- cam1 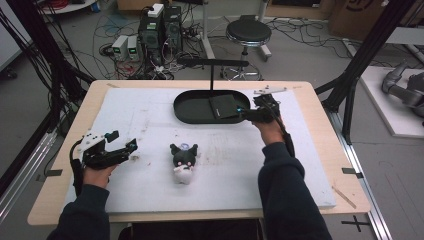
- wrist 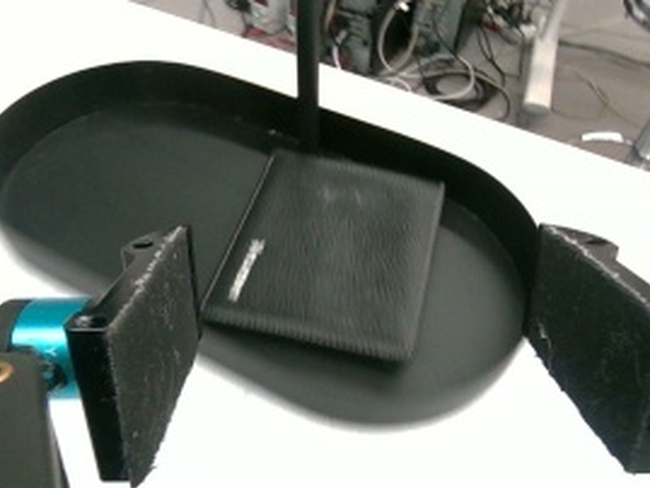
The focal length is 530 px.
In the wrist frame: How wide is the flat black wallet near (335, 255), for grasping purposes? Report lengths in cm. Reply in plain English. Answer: For the flat black wallet near (335, 255), the width is 9.1 cm.
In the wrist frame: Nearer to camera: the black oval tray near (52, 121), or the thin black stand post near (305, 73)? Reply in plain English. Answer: Between the thin black stand post near (305, 73) and the black oval tray near (52, 121), the nearer to the camera turns out to be the thin black stand post.
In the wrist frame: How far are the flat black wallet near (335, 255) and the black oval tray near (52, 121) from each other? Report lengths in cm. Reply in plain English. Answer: The black oval tray near (52, 121) lies at a distance from the flat black wallet near (335, 255) of about 19.6 cm.
